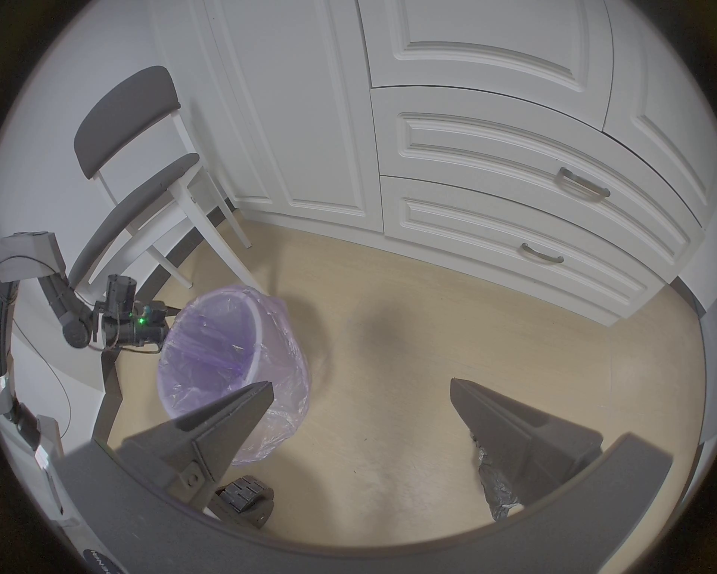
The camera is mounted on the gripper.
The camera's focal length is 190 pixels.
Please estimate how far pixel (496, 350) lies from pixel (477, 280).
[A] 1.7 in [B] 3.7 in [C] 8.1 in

C

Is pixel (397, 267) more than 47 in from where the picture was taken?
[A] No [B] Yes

A

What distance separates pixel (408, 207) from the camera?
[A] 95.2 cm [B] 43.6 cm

B

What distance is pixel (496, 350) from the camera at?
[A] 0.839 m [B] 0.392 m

B

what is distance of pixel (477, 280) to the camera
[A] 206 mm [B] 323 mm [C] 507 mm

C

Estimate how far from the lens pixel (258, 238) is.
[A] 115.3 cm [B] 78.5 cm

B

